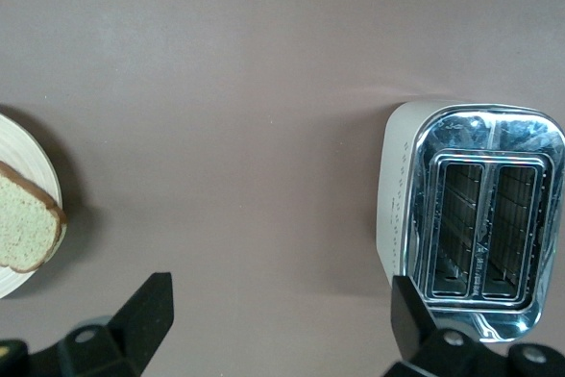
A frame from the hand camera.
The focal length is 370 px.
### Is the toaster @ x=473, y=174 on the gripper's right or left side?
Right.

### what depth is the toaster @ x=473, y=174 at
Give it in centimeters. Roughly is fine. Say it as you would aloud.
Thirty-seven centimetres.

